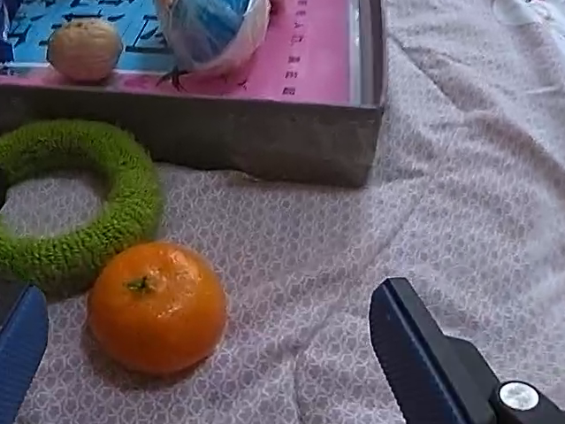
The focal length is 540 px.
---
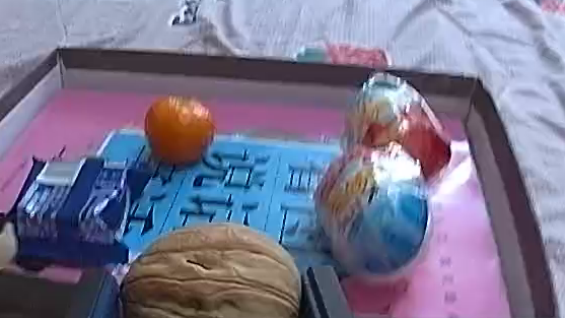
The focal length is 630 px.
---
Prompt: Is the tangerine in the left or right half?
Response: left

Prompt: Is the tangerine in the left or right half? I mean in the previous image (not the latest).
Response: left

